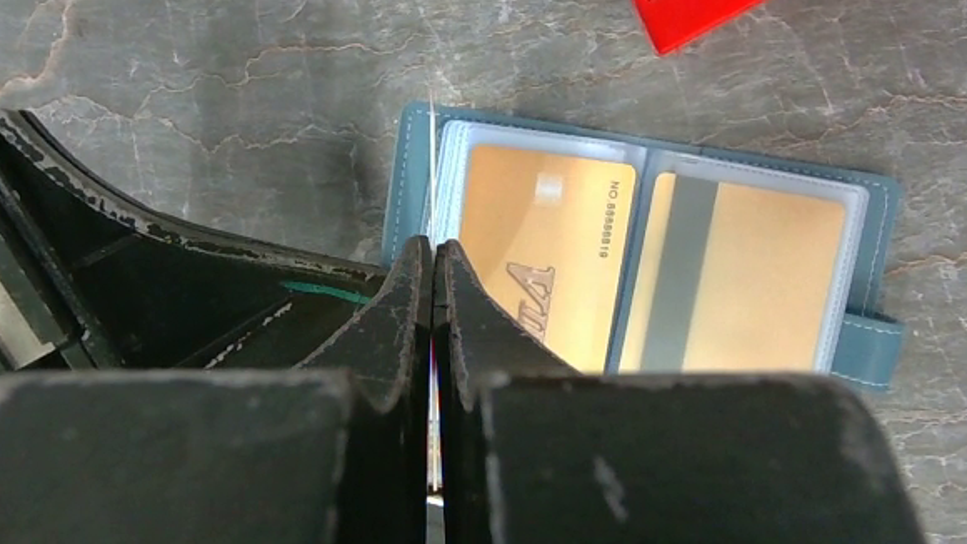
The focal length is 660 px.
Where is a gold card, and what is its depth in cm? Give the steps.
Pixel: (762, 286)
Edge pixels: (639, 269), (825, 304)
Size in the image = √((825 - 639)² + (304 - 269)²) = 189 px
Actual size ≈ 5.5 cm
Depth = focal length × actual size / size in the image = 660 × 5.5 / 189 = 19.2 cm
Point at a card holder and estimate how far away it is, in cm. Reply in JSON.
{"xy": [866, 352], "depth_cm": 19.1}
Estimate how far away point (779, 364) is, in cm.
19.8
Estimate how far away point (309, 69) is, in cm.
25.0
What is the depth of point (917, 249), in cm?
20.1
